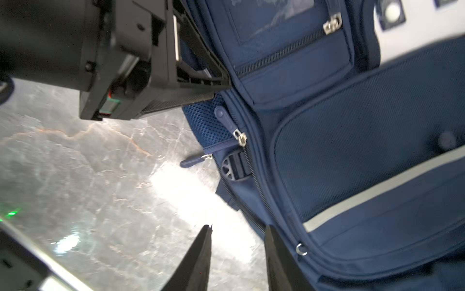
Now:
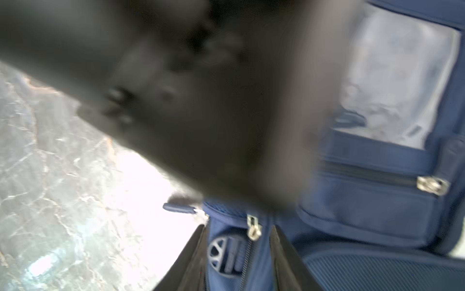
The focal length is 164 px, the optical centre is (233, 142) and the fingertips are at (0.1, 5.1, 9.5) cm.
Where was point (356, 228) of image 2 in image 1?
[301, 90]
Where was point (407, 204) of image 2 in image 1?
[327, 48]
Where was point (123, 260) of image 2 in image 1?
[182, 211]
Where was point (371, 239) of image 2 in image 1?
[314, 90]
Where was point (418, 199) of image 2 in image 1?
[332, 40]
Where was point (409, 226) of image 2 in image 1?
[336, 62]
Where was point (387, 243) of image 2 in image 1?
[327, 85]
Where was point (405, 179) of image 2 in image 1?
[315, 34]
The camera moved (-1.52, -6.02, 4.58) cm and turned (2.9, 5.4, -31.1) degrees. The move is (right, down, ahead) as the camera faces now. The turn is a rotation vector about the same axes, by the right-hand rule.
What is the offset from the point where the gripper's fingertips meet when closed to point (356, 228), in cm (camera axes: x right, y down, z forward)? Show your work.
In image 1: (301, 90)
Lens distortion: small, but non-square pixels can throw off triangulation
Depth ~ 12.4 cm
Right of the camera ~ 9.3 cm
Down from the camera ~ 6.0 cm
Offset = (right, down, depth) - fingertips = (9.3, 6.0, 12.4) - (0.1, 5.1, 9.5) = (9.2, 0.9, 2.9) cm
Between the fingers? no
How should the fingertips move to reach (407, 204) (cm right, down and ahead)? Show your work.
In image 1: (327, 48)
Lens distortion: small, but non-square pixels can throw off triangulation
Depth ~ 12.9 cm
Right of the camera ~ 13.8 cm
Down from the camera ~ 4.5 cm
Offset = (right, down, depth) - fingertips = (13.8, 4.5, 12.9) - (0.1, 5.1, 9.5) = (13.7, -0.6, 3.4) cm
Between the fingers? no
